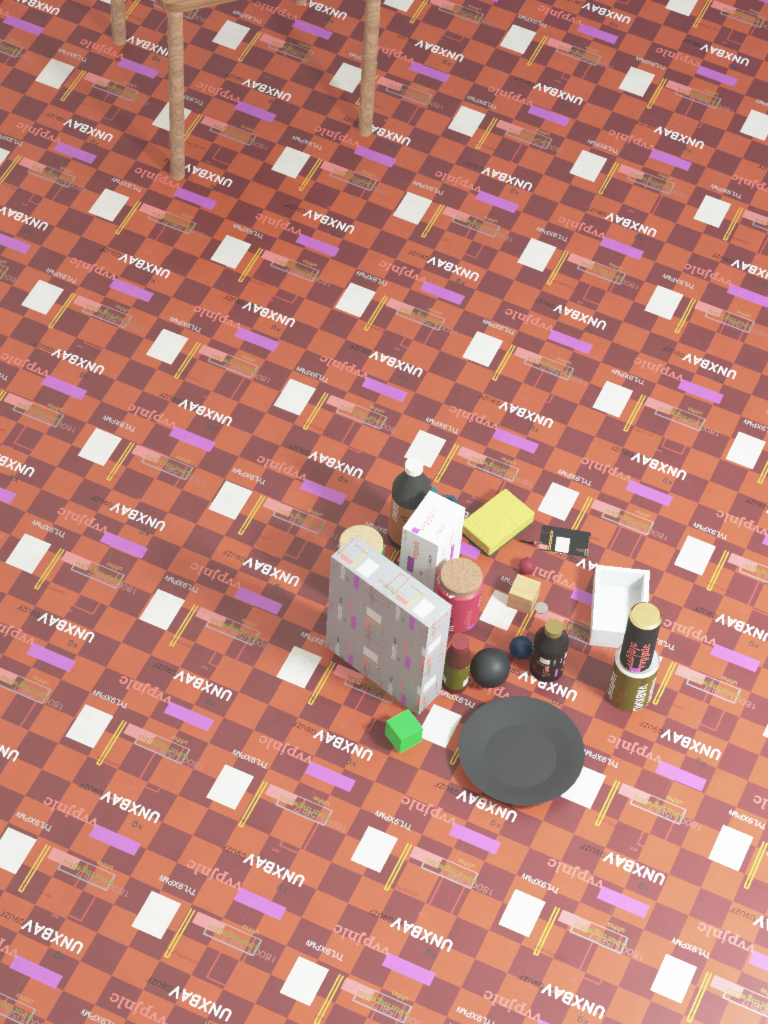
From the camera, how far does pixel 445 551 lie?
4479 mm

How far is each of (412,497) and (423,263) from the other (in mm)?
673

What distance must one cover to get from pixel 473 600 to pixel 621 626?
0.901ft

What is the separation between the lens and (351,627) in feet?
14.404

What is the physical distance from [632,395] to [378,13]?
0.848m

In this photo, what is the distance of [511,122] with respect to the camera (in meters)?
5.236

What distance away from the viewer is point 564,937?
13.780ft

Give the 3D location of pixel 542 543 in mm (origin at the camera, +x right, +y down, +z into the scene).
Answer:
(274, 55, 4644)

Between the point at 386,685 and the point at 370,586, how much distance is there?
246mm

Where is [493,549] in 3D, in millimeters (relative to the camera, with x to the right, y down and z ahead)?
(188, 64, 4611)

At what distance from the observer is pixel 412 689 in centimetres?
438.1

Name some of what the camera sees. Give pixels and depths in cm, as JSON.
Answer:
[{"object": "plate", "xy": [521, 750], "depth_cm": 439.2}, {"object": "bottle", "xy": [406, 498], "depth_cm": 450.2}]

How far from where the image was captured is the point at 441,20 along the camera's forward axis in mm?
5393

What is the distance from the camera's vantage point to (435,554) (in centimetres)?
444.3

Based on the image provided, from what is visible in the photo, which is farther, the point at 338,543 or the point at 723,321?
the point at 723,321

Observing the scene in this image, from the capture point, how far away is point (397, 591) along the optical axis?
13.945 feet

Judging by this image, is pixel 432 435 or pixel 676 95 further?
pixel 676 95
